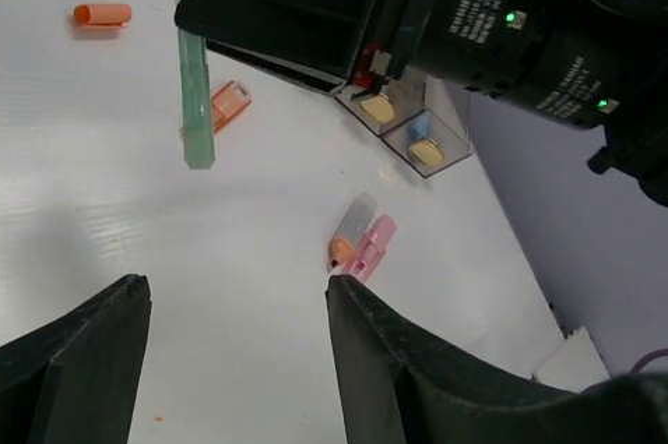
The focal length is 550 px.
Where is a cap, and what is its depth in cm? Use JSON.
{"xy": [104, 14], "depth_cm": 40.0}
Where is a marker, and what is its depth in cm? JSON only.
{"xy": [358, 217], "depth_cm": 52.5}
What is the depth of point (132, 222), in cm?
37.0
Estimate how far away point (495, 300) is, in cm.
63.4
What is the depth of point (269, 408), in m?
0.38
